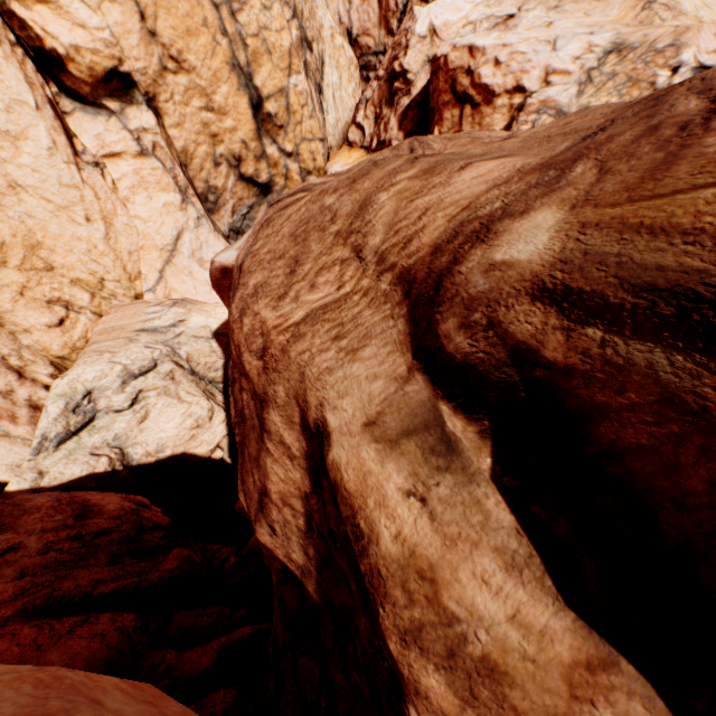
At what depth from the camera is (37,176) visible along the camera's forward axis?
15.2 m

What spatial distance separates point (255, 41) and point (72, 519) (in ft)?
85.6

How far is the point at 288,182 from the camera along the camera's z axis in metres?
27.4

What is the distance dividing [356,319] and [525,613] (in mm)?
3603

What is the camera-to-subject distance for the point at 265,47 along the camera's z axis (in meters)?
21.9

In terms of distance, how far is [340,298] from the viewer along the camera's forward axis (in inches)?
210

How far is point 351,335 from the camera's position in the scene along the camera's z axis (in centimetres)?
482

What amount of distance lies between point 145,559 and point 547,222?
39.9 feet

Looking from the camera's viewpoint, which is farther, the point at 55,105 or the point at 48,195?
the point at 55,105

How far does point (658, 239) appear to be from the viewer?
2.75 metres

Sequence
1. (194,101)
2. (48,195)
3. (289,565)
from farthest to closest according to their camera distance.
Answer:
1. (194,101)
2. (48,195)
3. (289,565)

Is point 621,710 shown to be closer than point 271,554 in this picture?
Yes

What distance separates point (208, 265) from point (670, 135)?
68.1 ft

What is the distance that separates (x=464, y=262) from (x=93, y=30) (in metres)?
22.9

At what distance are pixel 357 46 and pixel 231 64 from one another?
66.4 feet

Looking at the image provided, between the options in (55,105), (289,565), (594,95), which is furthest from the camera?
(594,95)

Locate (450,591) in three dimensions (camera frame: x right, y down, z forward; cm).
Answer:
(82, 207, 318)

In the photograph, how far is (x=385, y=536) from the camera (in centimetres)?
363

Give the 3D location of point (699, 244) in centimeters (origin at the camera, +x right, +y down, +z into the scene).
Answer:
(242, -80, 254)

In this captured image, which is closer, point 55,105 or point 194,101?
point 55,105

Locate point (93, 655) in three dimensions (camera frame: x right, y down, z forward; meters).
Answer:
(-5.45, 6.12, 7.38)

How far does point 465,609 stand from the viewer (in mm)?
3090

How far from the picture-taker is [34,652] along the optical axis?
23.5ft
